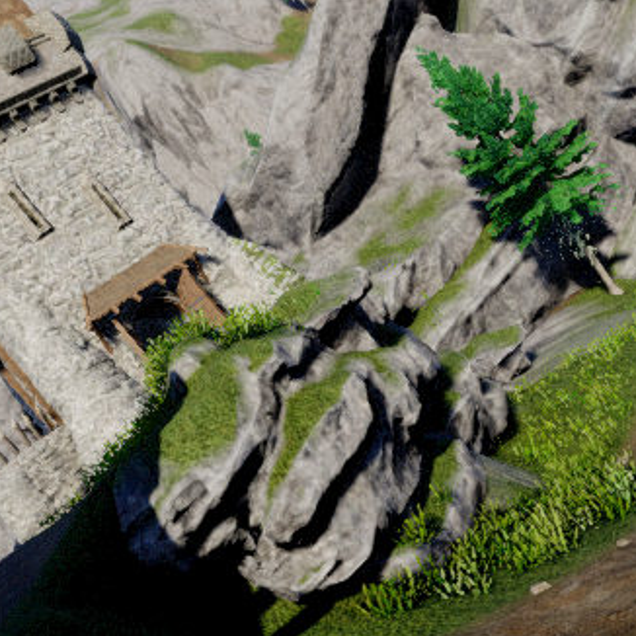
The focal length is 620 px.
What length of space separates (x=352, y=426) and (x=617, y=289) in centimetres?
2291

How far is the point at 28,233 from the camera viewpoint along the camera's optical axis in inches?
971

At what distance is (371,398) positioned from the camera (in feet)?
40.5

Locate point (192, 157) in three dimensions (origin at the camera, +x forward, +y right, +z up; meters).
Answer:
(55.24, -11.13, 13.78)

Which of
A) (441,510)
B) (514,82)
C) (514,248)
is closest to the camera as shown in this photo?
(441,510)

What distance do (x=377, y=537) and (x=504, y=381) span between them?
52.7ft

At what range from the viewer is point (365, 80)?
35.4 metres

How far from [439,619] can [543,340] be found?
2110 cm

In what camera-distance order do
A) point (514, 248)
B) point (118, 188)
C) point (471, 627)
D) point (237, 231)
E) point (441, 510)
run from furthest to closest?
point (237, 231) > point (514, 248) > point (118, 188) > point (441, 510) > point (471, 627)

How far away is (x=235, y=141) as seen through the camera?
54859 mm

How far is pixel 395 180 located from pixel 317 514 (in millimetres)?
29370

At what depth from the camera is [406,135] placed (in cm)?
3693

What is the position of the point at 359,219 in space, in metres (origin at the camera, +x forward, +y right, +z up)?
(36.86, 2.21, 5.41)

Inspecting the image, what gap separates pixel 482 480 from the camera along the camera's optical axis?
46.7 feet

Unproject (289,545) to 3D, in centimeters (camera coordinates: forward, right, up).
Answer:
(1046, -49, -395)

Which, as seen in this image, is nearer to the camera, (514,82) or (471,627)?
(471,627)

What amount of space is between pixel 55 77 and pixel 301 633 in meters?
25.8

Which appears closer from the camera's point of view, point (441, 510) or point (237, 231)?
point (441, 510)

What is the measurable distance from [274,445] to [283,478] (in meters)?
0.72

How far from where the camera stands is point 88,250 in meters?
25.5

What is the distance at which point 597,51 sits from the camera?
112 feet

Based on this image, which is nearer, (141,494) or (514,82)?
(141,494)

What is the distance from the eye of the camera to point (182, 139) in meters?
55.6
